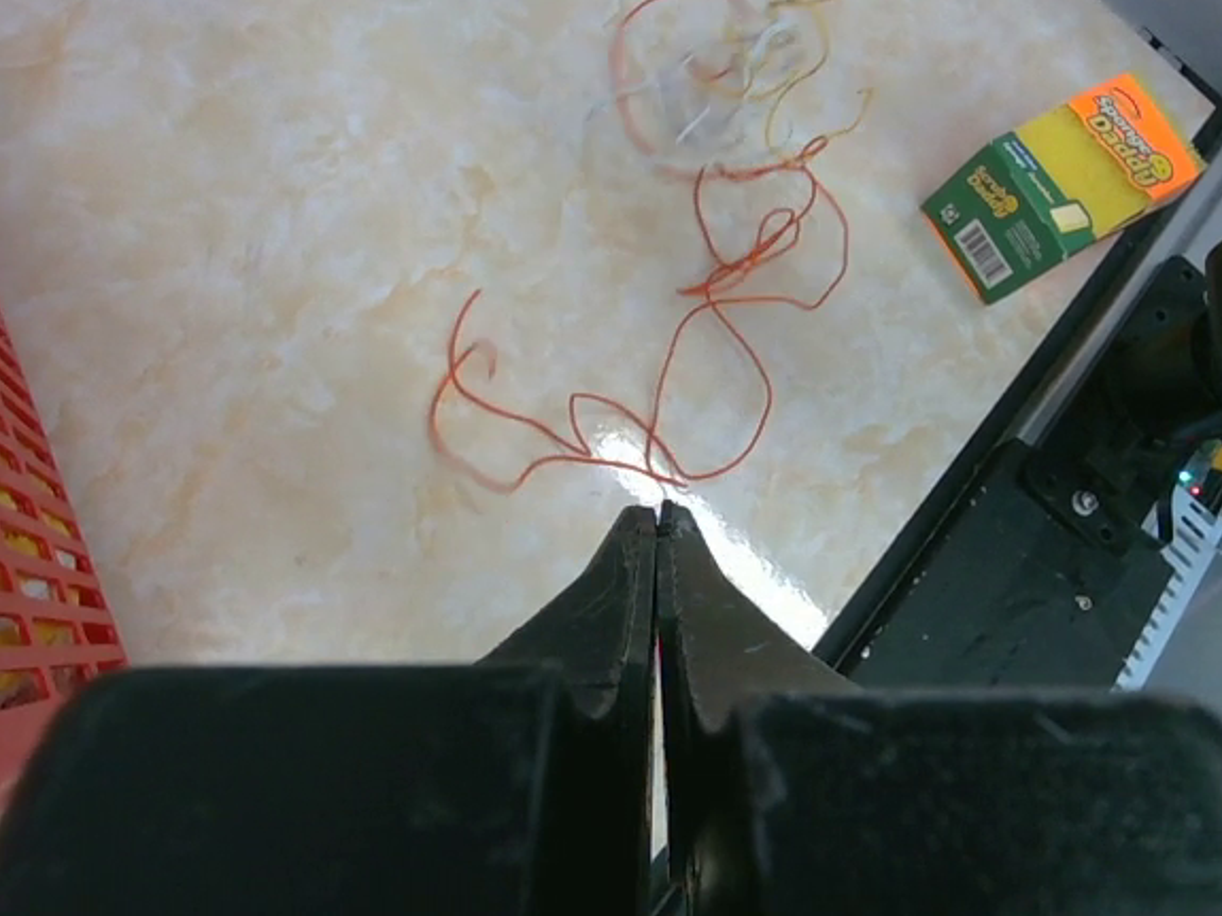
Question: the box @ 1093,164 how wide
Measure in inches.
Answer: 2.7 inches

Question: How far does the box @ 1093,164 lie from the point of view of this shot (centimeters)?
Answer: 42.9 centimeters

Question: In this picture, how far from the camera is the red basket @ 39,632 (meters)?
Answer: 0.235 meters

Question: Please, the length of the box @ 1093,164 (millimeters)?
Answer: 133 millimeters

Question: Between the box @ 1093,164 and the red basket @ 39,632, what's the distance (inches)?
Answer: 19.3 inches

